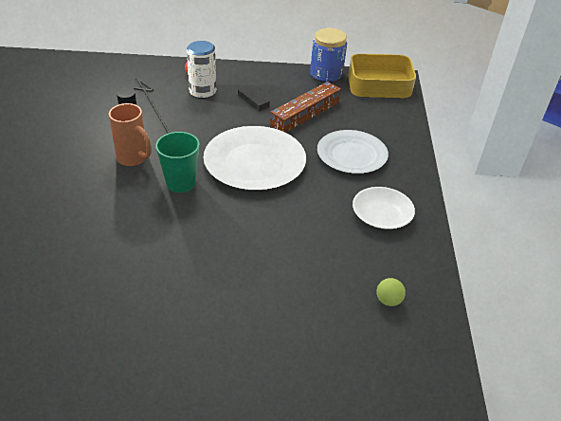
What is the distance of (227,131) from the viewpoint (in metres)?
1.33

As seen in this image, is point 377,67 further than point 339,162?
Yes

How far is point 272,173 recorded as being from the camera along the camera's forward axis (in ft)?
4.13

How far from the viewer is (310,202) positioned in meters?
1.21

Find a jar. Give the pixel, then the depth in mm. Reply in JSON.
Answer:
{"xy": [328, 54], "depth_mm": 1479}

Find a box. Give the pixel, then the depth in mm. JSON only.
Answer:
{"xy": [304, 107], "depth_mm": 1380}

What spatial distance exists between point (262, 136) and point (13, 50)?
30.39 inches

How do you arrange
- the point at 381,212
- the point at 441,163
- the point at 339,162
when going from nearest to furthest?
the point at 381,212
the point at 339,162
the point at 441,163

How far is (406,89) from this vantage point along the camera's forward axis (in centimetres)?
148.2

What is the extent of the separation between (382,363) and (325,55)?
0.82 metres

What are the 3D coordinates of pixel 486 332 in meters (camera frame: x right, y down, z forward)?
(0.704, 0.417, 2.121)

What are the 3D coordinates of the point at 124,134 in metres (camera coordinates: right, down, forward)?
(-0.315, -0.154, 1.205)

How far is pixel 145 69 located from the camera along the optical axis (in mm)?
1548

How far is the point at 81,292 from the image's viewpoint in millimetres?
1010

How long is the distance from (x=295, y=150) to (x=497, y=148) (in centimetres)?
161.3

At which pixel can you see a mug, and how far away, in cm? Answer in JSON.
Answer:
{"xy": [129, 135], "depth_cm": 120.9}

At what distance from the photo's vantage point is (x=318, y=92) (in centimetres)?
142.9

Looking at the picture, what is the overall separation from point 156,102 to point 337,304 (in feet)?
2.32

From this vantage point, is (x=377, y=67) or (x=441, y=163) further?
(x=441, y=163)

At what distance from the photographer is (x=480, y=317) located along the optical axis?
7.110ft
